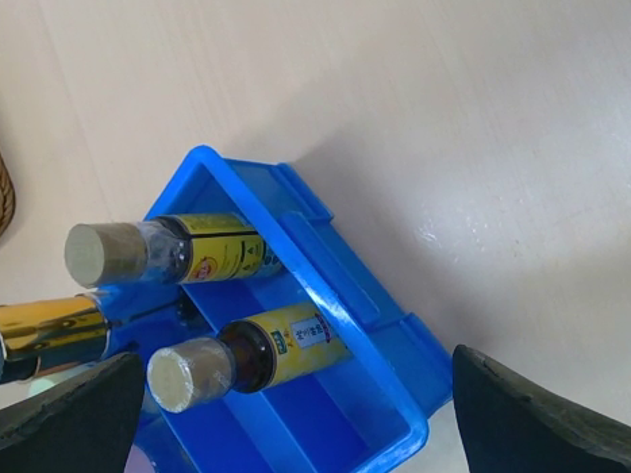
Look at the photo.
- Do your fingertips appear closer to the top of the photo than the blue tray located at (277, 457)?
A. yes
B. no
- A
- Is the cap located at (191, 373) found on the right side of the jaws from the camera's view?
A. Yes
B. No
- B
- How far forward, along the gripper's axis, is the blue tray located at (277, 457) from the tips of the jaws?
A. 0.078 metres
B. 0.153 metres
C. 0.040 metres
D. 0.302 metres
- A
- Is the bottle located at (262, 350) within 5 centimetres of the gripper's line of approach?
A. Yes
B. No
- B
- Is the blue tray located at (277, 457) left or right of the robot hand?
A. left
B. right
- A
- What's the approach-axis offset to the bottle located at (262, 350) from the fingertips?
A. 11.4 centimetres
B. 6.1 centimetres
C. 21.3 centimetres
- B
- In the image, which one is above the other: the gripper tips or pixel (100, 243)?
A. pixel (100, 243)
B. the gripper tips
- A
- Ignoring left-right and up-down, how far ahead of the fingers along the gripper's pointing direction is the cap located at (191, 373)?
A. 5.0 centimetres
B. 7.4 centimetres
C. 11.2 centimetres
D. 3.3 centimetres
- D
